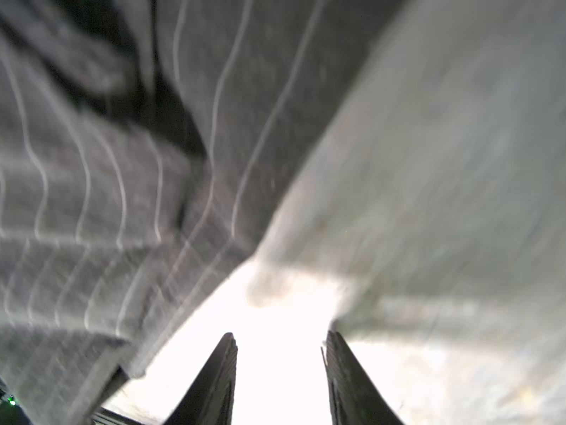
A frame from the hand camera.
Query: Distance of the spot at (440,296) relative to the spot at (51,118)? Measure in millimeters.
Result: About 124 millimeters
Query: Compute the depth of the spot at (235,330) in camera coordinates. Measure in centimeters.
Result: About 11.6 centimeters
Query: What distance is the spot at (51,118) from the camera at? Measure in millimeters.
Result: About 63 millimeters
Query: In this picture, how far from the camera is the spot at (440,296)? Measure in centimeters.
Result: About 7.7 centimeters
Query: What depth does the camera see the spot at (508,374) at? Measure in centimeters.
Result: About 8.5 centimeters
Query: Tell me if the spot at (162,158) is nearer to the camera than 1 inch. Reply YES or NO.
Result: NO
